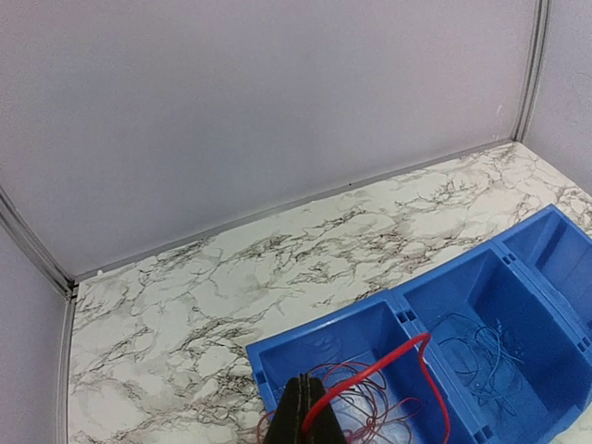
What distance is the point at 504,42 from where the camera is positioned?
0.515 meters

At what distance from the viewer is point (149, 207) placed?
0.517 m

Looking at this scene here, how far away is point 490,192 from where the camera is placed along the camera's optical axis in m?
0.556

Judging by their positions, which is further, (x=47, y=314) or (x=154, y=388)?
(x=47, y=314)

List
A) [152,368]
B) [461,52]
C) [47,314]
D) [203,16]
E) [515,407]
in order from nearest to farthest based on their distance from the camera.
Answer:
[515,407], [203,16], [152,368], [47,314], [461,52]

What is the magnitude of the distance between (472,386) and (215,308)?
371 mm

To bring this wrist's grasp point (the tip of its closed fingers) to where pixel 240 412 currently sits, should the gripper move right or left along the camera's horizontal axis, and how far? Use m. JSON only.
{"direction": "left", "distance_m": 0.076}

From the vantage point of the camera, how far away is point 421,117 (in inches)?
23.12

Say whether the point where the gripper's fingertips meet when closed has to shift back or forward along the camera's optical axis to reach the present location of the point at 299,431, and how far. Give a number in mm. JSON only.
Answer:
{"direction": "back", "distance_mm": 27}

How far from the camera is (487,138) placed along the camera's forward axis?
0.696m

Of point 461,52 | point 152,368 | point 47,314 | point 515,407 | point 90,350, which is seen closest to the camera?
point 515,407

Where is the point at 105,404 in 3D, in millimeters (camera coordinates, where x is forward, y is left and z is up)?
(340, 282, -254)

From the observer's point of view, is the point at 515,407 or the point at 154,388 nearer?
the point at 515,407

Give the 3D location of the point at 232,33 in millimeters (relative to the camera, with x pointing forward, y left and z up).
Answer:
(382, 99, 279)

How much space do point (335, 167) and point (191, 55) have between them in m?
0.338

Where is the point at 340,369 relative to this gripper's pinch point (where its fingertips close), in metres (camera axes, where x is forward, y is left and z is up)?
(0.256, -0.046, -0.117)

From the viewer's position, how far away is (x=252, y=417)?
0.327 meters

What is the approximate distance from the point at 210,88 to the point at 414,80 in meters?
0.374

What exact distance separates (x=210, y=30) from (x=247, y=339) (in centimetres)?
43.6

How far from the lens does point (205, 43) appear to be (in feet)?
1.238

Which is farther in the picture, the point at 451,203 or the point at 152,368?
the point at 451,203

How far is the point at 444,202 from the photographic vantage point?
0.553m

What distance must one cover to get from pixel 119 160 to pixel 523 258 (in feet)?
2.169

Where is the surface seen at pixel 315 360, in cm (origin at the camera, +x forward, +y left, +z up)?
(32.2, -1.6, -14.4)

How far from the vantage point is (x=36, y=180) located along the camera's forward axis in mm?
395

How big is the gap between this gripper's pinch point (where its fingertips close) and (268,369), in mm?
210

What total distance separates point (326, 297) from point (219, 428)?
0.764 feet
